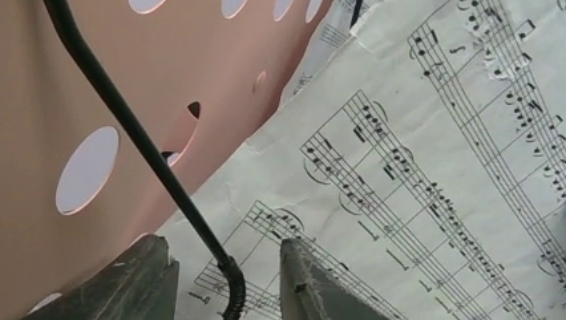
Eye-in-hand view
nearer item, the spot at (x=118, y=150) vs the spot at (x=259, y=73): the spot at (x=118, y=150)
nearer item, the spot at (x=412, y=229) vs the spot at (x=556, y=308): the spot at (x=412, y=229)
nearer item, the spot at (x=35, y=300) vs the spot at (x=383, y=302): the spot at (x=35, y=300)
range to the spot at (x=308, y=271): 113 mm
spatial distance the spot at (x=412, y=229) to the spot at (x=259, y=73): 71 mm
